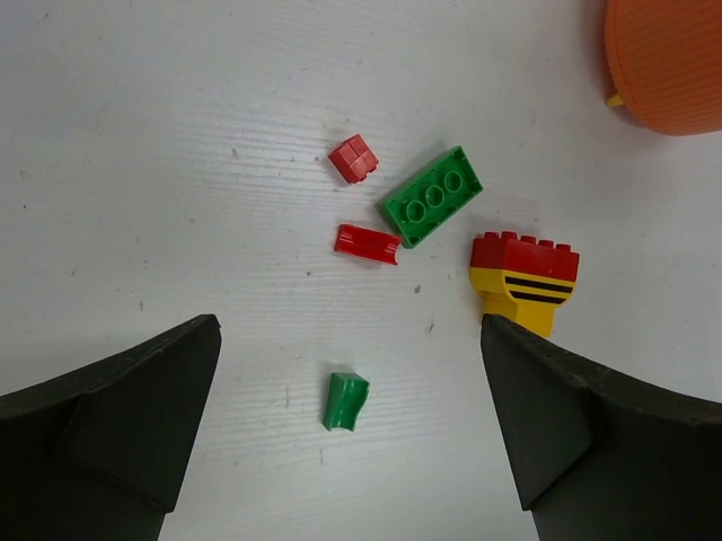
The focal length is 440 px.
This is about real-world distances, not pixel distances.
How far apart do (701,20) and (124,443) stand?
1.130ft

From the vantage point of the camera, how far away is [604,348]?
35.2 cm

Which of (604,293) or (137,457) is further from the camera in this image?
(604,293)

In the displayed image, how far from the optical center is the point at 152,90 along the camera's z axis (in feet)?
0.676

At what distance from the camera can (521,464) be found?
115 millimetres

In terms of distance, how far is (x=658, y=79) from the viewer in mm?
287

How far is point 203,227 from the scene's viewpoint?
0.220 meters

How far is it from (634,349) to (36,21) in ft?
1.453

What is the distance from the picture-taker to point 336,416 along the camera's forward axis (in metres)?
0.247

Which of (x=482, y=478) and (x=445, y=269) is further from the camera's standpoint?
(x=482, y=478)

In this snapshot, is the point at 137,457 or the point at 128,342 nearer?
the point at 137,457

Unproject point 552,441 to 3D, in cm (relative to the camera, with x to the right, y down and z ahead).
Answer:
(4.1, 3.6, 9.5)

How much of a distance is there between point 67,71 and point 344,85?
0.434 feet

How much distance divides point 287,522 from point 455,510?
0.119 metres

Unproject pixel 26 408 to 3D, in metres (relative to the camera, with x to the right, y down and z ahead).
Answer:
(-0.056, 0.022, 0.073)

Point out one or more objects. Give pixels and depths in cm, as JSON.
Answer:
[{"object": "small red brick", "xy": [353, 158], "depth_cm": 23.5}, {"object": "flat green plate", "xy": [431, 196], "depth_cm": 26.5}]

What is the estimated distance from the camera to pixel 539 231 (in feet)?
1.030

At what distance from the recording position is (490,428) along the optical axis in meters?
0.307
